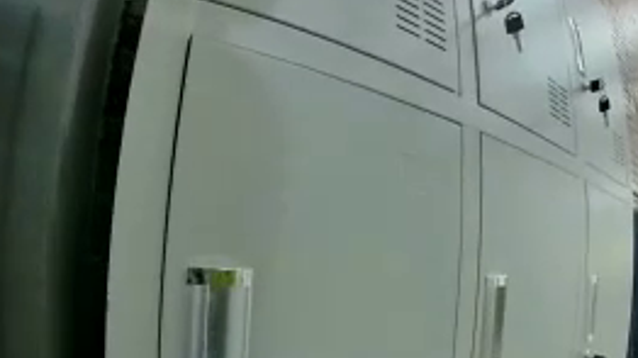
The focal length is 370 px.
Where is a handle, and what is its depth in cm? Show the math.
Location: (220, 293)
Opposite edges: (189, 350), (248, 351)
Apparent span = √((248 − 189)² + (351 − 350)²) = 59 px
Real span ≈ 3.7 cm
Distance = focal length × real span ÷ apparent span = 370 × 3.7 ÷ 59 = 23.2 cm
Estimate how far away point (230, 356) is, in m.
0.22
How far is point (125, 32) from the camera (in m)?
0.20
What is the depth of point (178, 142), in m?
0.21
